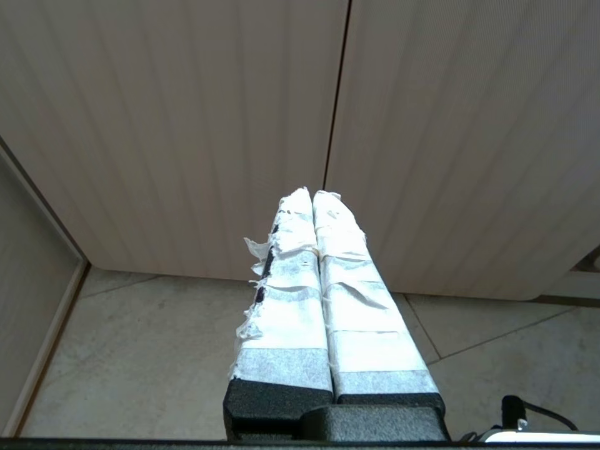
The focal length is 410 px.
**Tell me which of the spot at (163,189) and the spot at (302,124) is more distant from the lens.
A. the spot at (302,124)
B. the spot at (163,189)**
B

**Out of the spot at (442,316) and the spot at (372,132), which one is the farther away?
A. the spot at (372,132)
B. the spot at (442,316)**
B

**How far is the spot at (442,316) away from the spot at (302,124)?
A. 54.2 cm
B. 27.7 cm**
A

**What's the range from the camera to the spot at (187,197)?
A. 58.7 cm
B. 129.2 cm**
A

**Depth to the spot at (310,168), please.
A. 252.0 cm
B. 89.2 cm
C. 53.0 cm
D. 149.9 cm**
C

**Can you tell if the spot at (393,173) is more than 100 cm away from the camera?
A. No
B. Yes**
A

